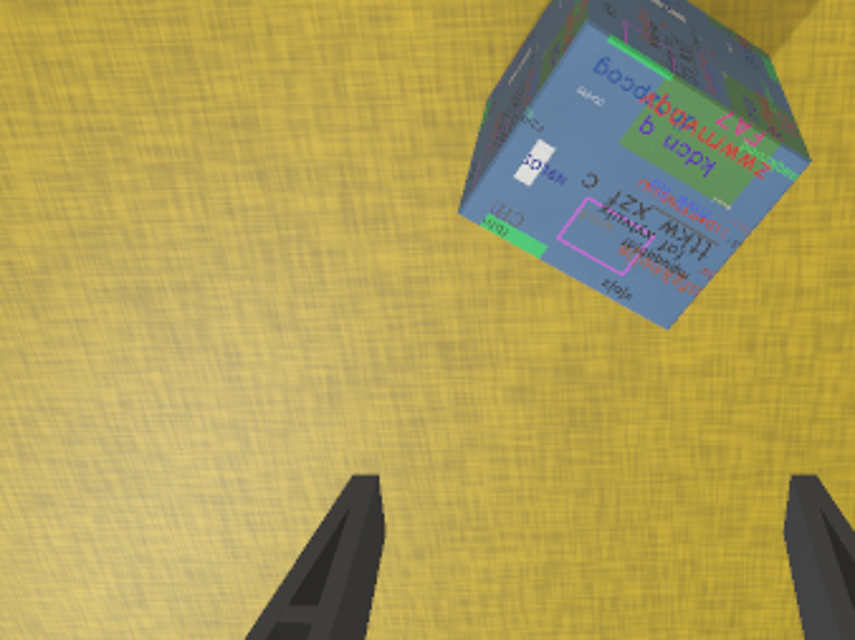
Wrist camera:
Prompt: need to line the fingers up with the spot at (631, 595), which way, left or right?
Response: Right, judging by the image.

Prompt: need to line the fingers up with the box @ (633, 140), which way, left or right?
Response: Right, judging by the image.

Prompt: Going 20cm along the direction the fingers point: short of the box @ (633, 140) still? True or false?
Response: False

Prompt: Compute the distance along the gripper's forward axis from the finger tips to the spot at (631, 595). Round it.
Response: 20cm from the fingertips.

